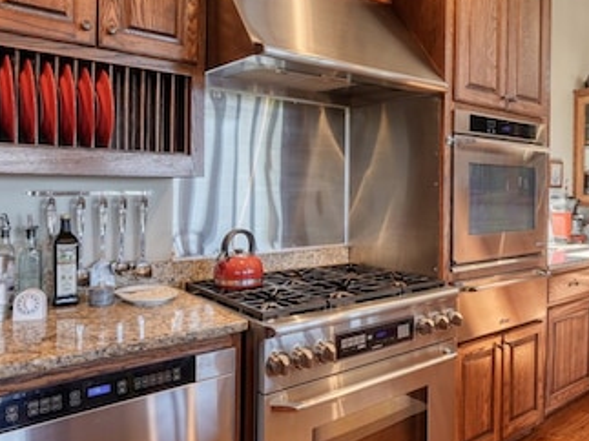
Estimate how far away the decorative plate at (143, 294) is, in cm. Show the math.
Edge pixels: (115, 295), (178, 295)
Physical size ≈ 21.5 cm
Size in the image = 178 - 115 = 63 px
Focal length ≈ 530 px
Distance = focal length × physical size / size in the image = 530 × 21.5 / 63 = 180.9 cm
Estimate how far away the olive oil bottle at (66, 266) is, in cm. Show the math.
Edge pixels: (65, 215), (65, 306)
Physical size ≈ 30.6 cm
Size in the image = 306 - 215 = 91 px
Distance = focal length × physical size / size in the image = 530 × 30.6 / 91 = 178.2 cm
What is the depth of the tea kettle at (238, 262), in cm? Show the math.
Edge pixels: (238, 228), (238, 289)
Physical size ≈ 23.2 cm
Size in the image = 289 - 228 = 61 px
Distance = focal length × physical size / size in the image = 530 × 23.2 / 61 = 201.6 cm
